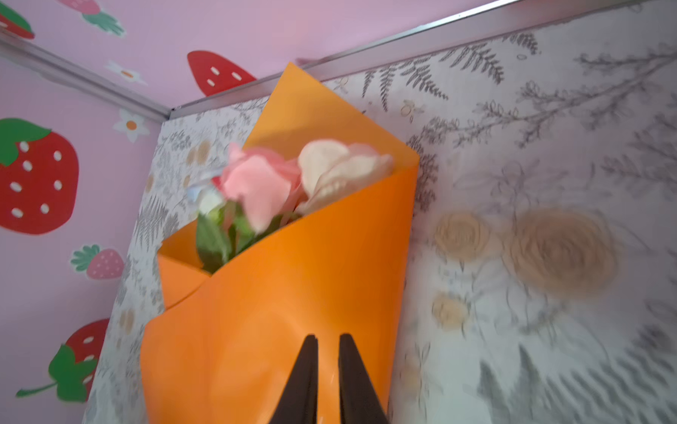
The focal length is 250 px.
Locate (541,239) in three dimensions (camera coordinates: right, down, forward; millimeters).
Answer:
(98, 12, 128)

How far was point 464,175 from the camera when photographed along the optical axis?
15.3cm

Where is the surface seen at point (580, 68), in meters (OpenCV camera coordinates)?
(0.121, -0.067, 0.131)

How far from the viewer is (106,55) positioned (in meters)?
0.377

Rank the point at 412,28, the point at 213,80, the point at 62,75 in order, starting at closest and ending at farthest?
1. the point at 412,28
2. the point at 213,80
3. the point at 62,75

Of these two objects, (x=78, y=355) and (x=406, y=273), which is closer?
(x=406, y=273)

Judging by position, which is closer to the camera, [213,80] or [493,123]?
[493,123]

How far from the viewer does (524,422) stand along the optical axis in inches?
4.76

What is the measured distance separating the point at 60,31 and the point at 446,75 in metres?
0.525

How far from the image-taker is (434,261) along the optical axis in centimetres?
15.5

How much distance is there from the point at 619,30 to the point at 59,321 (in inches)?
32.22

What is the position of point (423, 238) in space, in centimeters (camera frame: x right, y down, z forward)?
(5.3, 1.5, 16.1)

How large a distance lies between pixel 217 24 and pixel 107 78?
370 mm

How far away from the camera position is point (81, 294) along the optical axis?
0.502 m

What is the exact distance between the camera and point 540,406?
0.390 feet

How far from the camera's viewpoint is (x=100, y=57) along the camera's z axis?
15.39 inches

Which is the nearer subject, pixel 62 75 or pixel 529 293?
pixel 529 293

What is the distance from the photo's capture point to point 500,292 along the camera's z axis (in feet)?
0.440

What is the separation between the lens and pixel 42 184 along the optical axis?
438 mm

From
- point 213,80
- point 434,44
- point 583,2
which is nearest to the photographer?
point 583,2

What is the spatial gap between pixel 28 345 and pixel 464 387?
0.728m

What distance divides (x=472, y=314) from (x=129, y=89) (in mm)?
662

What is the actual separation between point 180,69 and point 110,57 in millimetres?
123
